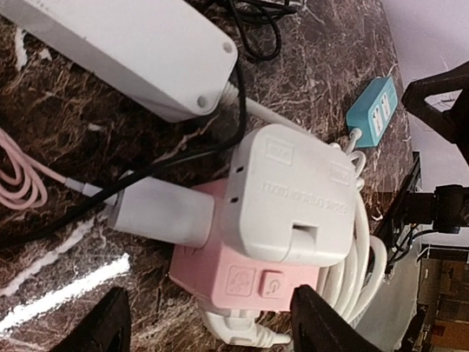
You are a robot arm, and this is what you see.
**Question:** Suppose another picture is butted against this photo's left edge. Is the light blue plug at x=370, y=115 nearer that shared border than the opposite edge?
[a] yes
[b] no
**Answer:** [b] no

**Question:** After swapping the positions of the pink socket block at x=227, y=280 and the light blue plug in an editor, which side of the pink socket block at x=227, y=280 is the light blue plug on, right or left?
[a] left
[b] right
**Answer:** [a] left

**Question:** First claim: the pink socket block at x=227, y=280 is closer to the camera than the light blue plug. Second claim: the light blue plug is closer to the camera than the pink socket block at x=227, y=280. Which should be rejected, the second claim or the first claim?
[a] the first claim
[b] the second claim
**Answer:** [b] the second claim

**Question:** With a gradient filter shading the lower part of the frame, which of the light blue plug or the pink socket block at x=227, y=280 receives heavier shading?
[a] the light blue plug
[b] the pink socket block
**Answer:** [b] the pink socket block

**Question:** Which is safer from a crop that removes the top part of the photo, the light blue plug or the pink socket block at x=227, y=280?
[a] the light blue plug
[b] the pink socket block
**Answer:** [b] the pink socket block

